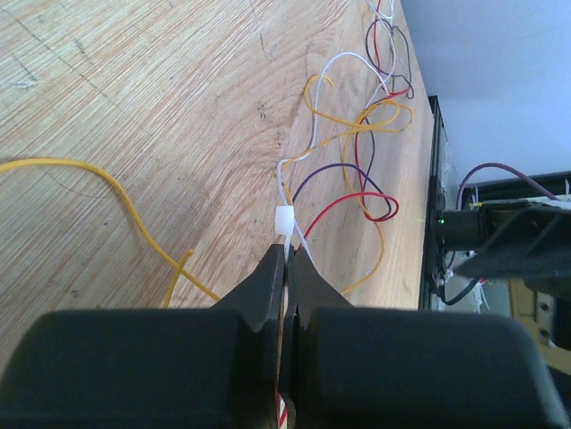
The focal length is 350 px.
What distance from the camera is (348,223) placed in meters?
0.29

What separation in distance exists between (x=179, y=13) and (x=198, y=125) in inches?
2.01

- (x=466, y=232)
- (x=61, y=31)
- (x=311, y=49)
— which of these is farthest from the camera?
(x=466, y=232)

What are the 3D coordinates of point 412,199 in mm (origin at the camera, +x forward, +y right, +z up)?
(483, 174, 21)

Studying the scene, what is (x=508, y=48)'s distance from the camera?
1.999ft

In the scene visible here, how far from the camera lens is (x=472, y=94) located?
693 millimetres

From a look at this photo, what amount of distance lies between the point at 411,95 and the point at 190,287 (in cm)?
49.4

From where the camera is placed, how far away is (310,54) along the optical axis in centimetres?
26.5

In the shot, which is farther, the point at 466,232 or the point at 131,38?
the point at 466,232

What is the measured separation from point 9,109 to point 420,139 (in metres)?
0.56

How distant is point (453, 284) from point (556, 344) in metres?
0.34

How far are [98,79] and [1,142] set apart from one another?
0.132 ft

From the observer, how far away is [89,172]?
11.9 cm

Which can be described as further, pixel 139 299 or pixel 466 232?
pixel 466 232

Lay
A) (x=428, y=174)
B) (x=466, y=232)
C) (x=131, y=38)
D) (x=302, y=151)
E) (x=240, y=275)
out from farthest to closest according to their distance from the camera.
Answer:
(x=428, y=174) > (x=466, y=232) > (x=302, y=151) > (x=240, y=275) > (x=131, y=38)

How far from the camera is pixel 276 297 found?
0.290 ft

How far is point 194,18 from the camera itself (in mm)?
167

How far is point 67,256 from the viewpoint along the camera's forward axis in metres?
0.11

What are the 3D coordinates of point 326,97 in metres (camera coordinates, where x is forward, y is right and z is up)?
(0.282, 0.033, 0.093)

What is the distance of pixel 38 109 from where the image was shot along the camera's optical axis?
10.7cm

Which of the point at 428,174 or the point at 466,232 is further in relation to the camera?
the point at 428,174

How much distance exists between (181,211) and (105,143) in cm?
4.0

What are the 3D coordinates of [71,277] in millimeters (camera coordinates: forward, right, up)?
(111, -68, -20)
